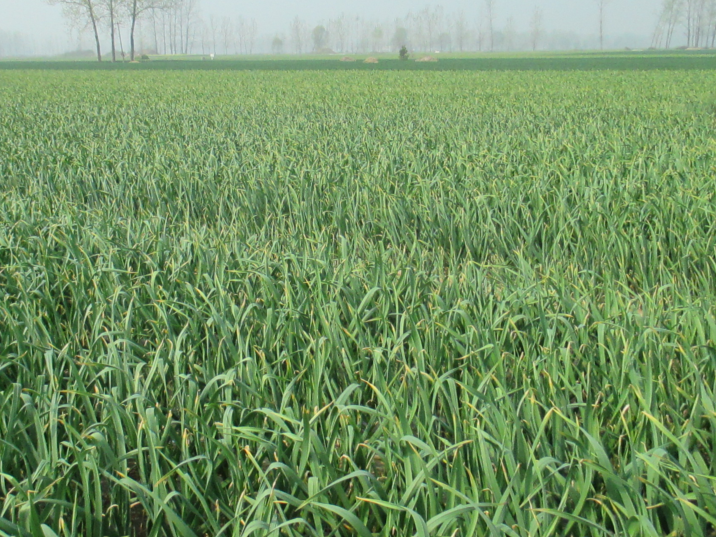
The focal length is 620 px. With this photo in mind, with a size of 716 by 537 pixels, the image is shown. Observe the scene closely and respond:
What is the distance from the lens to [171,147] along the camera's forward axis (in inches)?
247

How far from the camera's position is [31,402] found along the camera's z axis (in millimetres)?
1572

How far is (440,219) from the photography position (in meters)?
4.00

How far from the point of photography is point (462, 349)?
1.98m

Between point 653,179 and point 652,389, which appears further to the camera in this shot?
point 653,179

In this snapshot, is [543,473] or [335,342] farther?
[335,342]

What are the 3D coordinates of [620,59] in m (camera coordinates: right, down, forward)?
(15.57, -12.44, 37.96)

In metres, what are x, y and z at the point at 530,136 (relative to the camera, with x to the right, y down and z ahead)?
(1.82, -1.41, 6.73)

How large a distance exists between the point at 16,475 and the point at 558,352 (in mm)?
1584

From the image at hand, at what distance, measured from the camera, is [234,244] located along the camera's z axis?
2928 mm

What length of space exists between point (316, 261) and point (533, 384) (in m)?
1.08

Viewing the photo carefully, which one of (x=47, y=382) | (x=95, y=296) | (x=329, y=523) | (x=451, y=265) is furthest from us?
(x=451, y=265)

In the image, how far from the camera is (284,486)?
1.57m

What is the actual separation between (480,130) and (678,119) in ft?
10.5

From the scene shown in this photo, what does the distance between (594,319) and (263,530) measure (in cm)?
144

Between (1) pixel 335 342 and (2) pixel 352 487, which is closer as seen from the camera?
(2) pixel 352 487

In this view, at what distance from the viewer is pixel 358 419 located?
67.8 inches

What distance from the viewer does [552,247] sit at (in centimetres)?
360

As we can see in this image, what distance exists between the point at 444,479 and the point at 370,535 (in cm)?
32

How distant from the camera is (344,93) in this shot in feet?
44.0

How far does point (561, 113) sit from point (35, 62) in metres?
52.8

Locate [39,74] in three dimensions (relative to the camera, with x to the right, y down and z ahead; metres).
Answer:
(-14.44, -8.82, 26.97)

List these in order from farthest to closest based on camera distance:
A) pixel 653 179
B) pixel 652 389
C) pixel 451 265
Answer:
pixel 653 179, pixel 451 265, pixel 652 389
